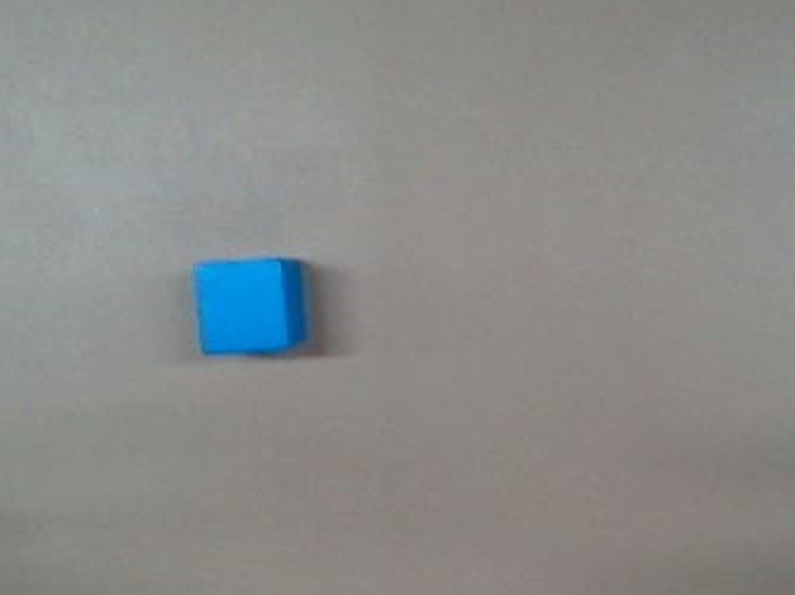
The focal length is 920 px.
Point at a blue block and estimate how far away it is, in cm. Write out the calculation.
Location: (248, 305)
Endpoints: (248, 261), (253, 356)
Apparent size = √((253 − 248)² + (356 − 261)²) = 95 px
Physical size ≈ 5.0 cm
Depth = focal length × physical size / apparent size = 920 × 5.0 / 95 = 48.4 cm
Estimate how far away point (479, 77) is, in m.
0.509
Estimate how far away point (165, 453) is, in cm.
55.3
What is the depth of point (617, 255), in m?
0.523
